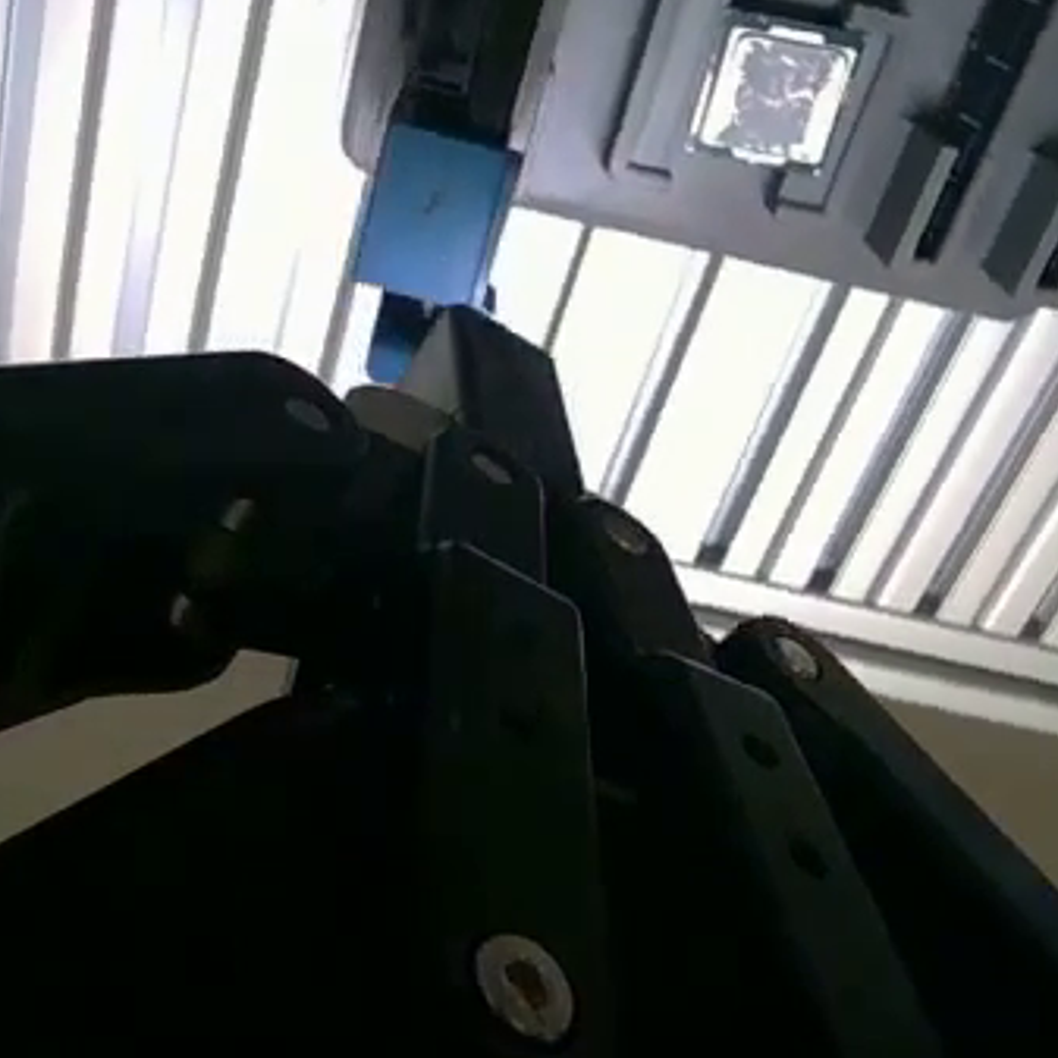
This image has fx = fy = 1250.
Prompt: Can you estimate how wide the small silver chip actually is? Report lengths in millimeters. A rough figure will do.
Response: Approximately 36 millimeters.

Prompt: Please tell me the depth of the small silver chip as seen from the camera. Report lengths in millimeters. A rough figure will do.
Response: Approximately 313 millimeters.

